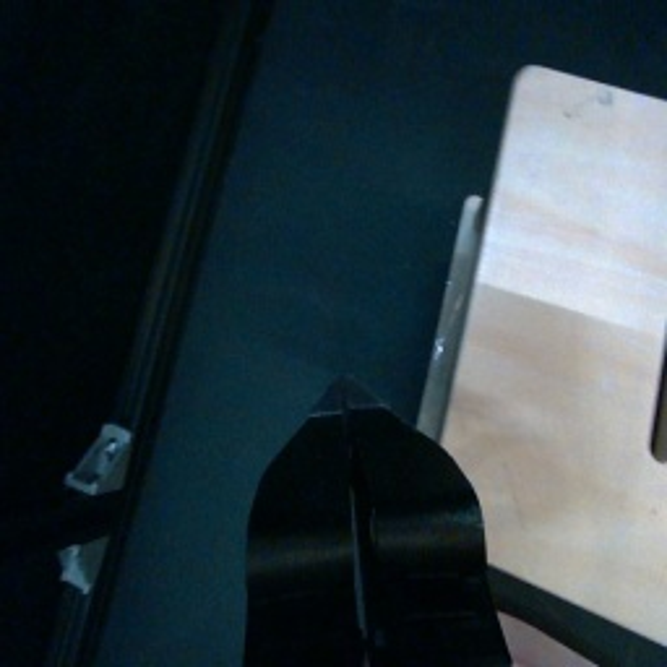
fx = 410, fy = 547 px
How far is the point at (540, 389) from me, looking through this camera? In cm, please. Return JSON.
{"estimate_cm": 16.7}

What's the z-distance of the point at (564, 131) from the camera? In cm, please. Return JSON.
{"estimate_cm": 17.9}

I want the one farther from the camera, the point at (571, 149) or the point at (243, 131). Return JSON.
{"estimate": "point at (243, 131)"}

I need to know which is nearer the camera, the point at (412, 170) or the point at (478, 300). Return JSON.
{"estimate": "point at (478, 300)"}

How far from the camera would you say the point at (220, 491) is? In cm, please. Return JSON.
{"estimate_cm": 27.5}

Any idea how far the point at (571, 149) is from the point at (564, 131)? In cm, please. Return JSON.
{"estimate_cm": 0.7}

Can you estimate how far the point at (243, 131) is from the point at (412, 170)? In cm, please. Return JSON.
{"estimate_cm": 12.7}

